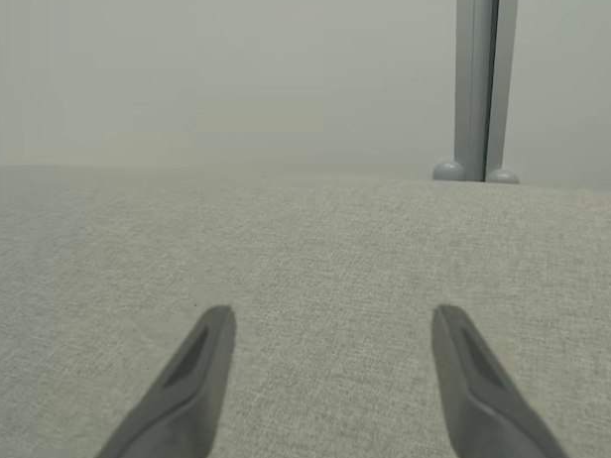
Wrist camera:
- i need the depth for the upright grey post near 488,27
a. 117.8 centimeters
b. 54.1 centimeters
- b.
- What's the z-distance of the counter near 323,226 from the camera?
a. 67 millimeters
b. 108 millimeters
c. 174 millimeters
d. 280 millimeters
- d.
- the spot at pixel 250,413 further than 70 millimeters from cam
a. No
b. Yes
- b.
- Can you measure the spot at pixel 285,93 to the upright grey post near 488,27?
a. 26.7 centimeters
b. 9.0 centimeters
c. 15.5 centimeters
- a.
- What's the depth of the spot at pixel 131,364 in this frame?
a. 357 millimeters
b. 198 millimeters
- b.
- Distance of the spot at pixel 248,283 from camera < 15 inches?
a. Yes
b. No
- a.
